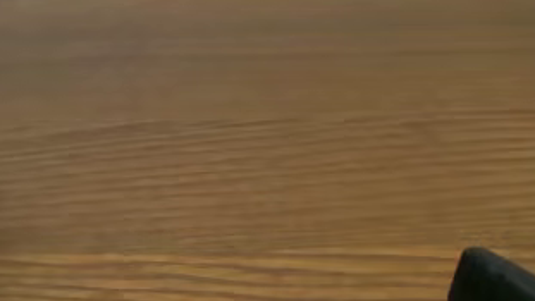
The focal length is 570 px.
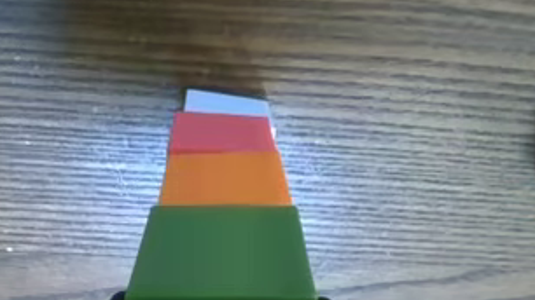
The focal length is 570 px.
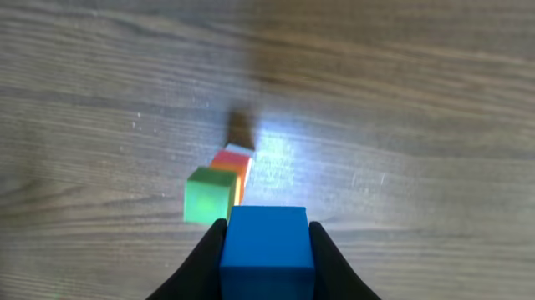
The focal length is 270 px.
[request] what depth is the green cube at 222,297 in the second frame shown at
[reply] 3.3 inches.
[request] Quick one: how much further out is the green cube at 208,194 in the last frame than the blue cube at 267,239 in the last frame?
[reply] 3.1 inches.
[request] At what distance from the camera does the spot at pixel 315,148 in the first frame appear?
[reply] 15.5 inches.
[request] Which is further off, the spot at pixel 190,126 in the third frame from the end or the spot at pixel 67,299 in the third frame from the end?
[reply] The spot at pixel 190,126 in the third frame from the end.
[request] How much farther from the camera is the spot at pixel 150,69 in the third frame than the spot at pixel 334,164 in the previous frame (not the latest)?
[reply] 1.9 inches.
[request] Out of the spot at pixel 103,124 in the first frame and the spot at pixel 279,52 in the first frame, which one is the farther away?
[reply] The spot at pixel 279,52 in the first frame.
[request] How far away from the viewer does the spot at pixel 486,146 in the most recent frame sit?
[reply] 9.6 inches.
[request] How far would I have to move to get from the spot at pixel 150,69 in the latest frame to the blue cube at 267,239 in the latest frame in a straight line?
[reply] 8.5 inches.
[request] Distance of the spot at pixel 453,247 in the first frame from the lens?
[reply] 13.1 inches.
